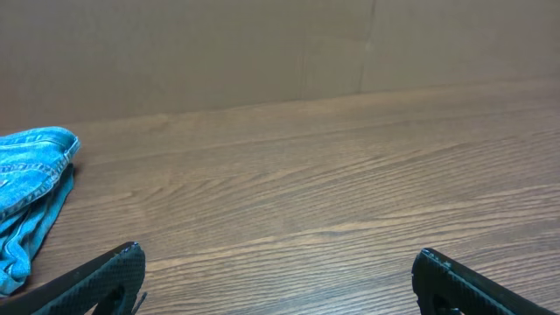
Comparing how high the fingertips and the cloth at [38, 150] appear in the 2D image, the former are lower.
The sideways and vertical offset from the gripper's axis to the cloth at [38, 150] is 31.0 cm to the left and 7.7 cm down.
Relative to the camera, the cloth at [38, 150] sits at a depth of 36.0 cm.
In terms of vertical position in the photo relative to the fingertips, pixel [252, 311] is further down.
